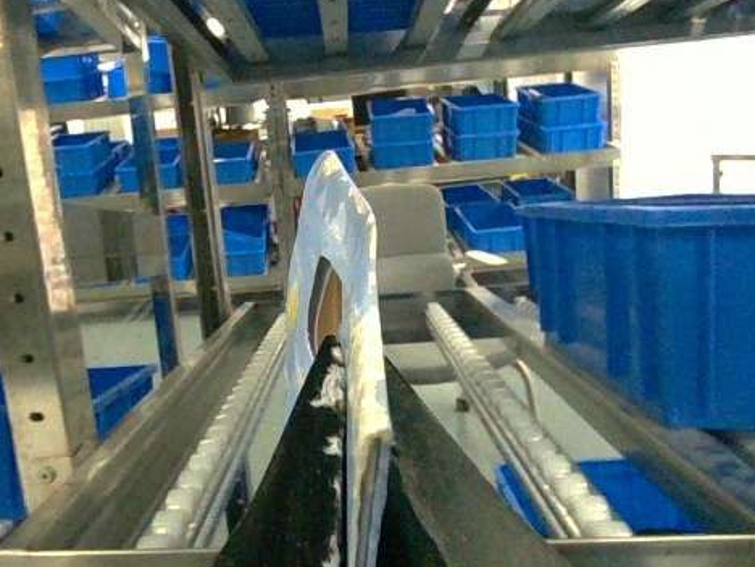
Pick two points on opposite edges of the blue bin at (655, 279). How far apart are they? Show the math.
Real span ≈ 18.0 cm
Opposite edges: (654, 200), (658, 418)
Apparent span = sqrt((658 - 654)^2 + (418 - 200)^2) = 218 px
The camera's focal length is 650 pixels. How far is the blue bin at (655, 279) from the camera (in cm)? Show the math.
Depth = focal length * real span / apparent span = 650 * 18.0 / 218 = 53.7 cm
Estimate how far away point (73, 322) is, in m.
0.563
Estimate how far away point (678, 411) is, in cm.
52.0
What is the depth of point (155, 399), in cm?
74.0
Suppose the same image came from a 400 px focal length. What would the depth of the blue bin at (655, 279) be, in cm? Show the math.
Depth = focal length * real span / apparent span = 400 * 18.0 / 218 = 33.0 cm
